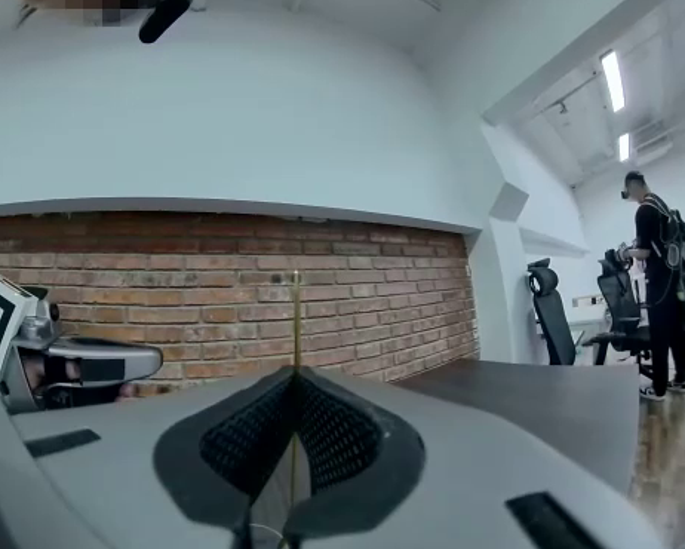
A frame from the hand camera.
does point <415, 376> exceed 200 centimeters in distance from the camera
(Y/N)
N
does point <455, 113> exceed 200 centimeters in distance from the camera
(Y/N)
N
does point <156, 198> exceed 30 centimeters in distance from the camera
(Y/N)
Y
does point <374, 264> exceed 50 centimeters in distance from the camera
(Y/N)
Y
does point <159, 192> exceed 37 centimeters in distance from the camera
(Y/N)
Y
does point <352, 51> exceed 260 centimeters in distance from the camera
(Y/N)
N
